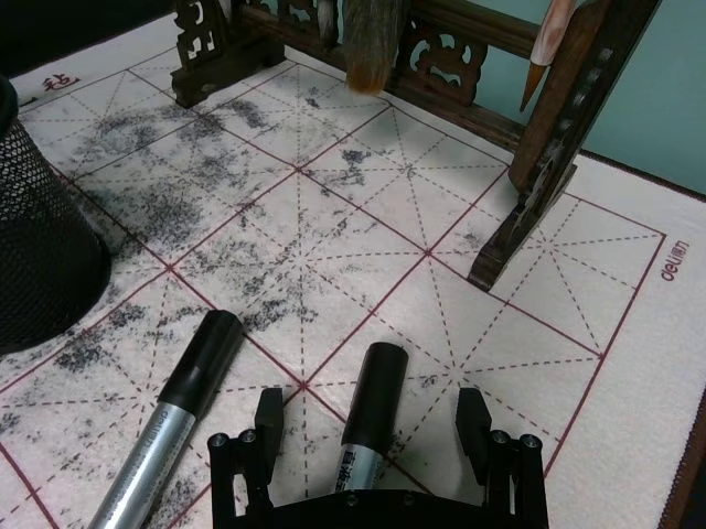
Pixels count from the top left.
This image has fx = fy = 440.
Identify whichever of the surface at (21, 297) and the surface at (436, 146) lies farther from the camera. the surface at (436, 146)
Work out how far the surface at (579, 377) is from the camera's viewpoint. 0.200 m
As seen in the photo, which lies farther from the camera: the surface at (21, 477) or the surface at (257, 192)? the surface at (257, 192)
